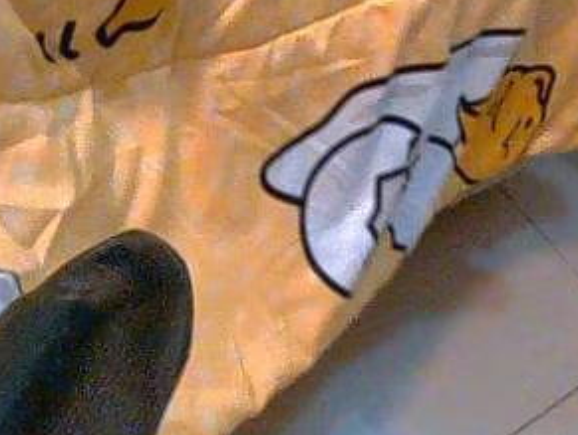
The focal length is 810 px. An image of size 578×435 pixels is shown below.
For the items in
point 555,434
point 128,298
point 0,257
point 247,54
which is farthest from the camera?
point 555,434

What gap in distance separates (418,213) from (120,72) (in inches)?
10.71

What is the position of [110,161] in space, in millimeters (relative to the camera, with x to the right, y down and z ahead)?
(-96, -30, 451)

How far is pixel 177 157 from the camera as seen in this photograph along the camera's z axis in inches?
18.97

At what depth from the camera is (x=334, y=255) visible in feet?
1.77

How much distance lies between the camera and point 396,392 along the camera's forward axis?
32.22 inches

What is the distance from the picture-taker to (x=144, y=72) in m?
0.44

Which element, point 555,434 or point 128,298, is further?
point 555,434

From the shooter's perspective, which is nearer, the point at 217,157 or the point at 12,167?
the point at 12,167

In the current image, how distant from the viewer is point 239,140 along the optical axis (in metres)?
0.50

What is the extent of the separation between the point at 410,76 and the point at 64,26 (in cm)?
23.9

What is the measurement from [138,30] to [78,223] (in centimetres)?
10.4

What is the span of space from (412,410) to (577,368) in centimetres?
20.2

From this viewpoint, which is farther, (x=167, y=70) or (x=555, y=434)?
(x=555, y=434)

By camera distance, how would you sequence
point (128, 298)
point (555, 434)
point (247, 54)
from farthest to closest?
point (555, 434)
point (247, 54)
point (128, 298)

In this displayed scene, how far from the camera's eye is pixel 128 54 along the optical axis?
0.43 meters

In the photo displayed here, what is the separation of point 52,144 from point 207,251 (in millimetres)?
117

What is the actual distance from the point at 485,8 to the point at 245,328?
0.31 metres

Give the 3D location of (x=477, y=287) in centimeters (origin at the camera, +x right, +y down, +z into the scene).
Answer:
(21.5, 8.0, 90.5)

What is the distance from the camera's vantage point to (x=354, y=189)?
0.54 meters

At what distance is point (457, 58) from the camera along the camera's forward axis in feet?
2.06

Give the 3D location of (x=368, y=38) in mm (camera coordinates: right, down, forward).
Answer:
(52, -117, 525)

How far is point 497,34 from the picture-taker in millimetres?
637
